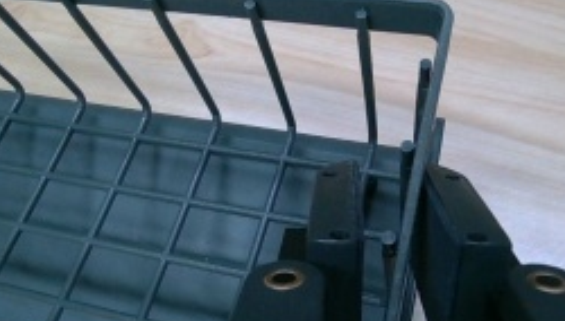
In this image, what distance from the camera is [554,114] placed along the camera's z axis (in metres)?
0.197

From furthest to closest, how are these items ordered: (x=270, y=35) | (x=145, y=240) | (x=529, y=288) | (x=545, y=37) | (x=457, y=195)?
1. (x=270, y=35)
2. (x=545, y=37)
3. (x=145, y=240)
4. (x=457, y=195)
5. (x=529, y=288)

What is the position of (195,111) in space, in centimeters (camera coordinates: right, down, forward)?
(-4.0, -2.2, 23.9)

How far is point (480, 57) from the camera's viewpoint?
0.219 meters

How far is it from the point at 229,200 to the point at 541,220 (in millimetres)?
121

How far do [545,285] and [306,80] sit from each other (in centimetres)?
17.9

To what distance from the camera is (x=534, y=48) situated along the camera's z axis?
21.5cm

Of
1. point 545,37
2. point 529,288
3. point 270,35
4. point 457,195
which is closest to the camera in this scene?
point 529,288

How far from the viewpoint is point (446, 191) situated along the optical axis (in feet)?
0.291

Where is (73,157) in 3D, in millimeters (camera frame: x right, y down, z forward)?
(-88, -1, 222)

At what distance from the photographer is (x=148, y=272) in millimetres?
188

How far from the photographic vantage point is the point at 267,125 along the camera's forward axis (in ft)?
0.743

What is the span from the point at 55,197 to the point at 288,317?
177 millimetres

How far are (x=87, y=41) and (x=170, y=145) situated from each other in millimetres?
104

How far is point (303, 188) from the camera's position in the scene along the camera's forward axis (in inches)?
7.49

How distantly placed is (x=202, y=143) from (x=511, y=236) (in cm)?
12.9

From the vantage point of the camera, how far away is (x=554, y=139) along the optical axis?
7.57 inches

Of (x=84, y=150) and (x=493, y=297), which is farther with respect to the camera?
(x=84, y=150)

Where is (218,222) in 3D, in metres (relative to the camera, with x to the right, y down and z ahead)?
(-0.024, 0.024, 0.191)

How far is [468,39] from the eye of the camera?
22.5cm

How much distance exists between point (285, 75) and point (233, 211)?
7.9 cm

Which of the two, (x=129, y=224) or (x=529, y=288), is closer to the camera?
(x=529, y=288)

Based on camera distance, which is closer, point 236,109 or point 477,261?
point 477,261
